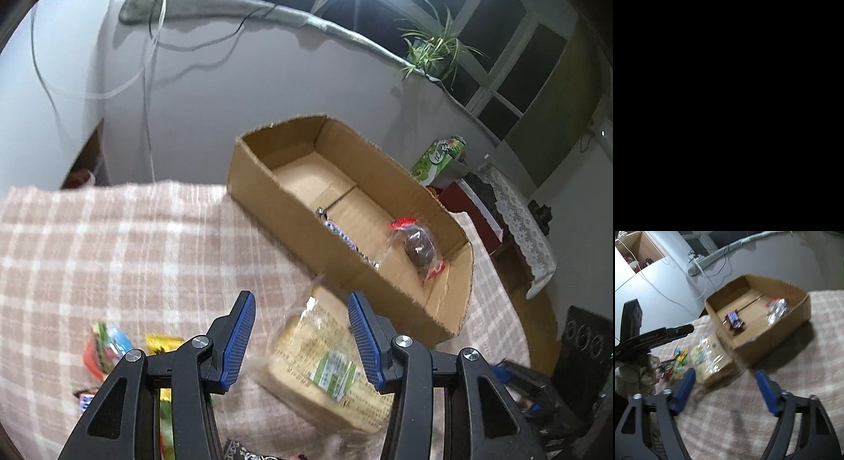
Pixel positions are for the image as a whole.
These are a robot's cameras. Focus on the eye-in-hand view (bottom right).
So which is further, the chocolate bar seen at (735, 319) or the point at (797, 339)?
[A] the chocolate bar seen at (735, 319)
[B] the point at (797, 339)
[A]
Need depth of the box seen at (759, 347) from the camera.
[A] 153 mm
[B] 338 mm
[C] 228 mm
[A]
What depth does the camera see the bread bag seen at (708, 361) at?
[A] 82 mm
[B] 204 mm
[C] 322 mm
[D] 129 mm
[B]
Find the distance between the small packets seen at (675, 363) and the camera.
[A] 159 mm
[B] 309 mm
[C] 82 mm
[B]
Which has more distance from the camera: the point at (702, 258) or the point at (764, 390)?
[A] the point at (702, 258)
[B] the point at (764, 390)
[A]
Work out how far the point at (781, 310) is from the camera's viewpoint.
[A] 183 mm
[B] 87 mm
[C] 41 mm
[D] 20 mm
[A]
